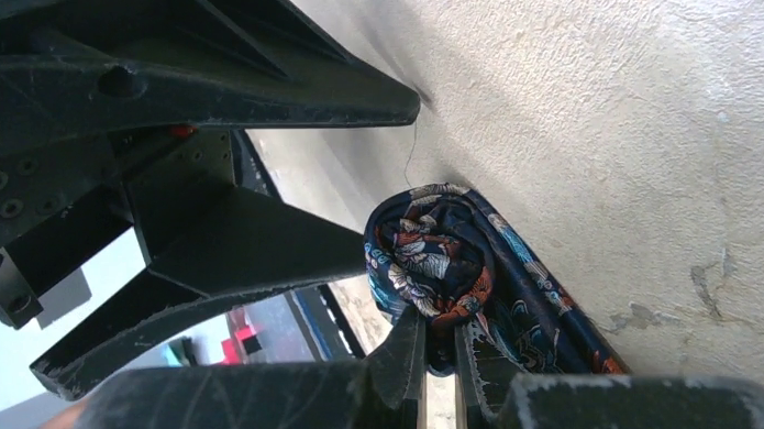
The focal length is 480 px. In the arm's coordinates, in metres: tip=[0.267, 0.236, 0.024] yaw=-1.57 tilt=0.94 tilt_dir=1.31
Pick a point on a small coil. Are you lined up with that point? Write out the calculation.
Small coil: pixel (433, 251)
Where the gripper would land, going straight down: (498, 285)
Offset right in the image ≈ -0.005 m
Offset up in the image ≈ 0.021 m
Image right, in the arm's axes = (cos(yaw), sin(yaw)) = (cos(-1.57), sin(-1.57)) = (0.001, -1.000)
Image up, in the arm's axes = (-sin(yaw), cos(yaw)) = (1.000, 0.001)
Move = offset right × image right + offset up × image up = -0.005 × (0.001, -1.000) + 0.021 × (1.000, 0.001) = (0.021, 0.005) m
Target = tip + move = (0.267, 0.236) + (0.021, 0.005) = (0.288, 0.241) m
Length of the move = √(0.021² + 0.005²) = 0.022 m
Lined up (within 0.02 m)? 0.022 ≥ 0.02, so no
